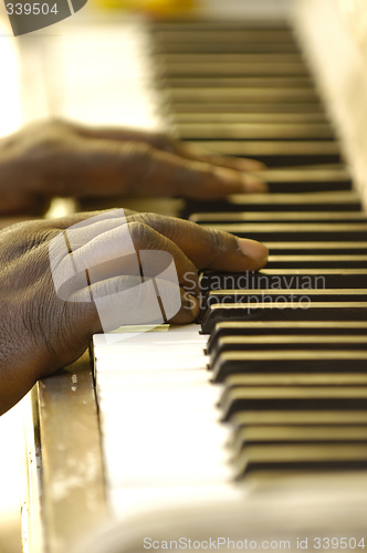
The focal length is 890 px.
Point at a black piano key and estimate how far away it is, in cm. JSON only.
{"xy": [276, 204], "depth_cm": 47.3}
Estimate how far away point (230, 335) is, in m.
0.383
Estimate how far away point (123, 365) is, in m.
0.379
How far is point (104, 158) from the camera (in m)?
0.511
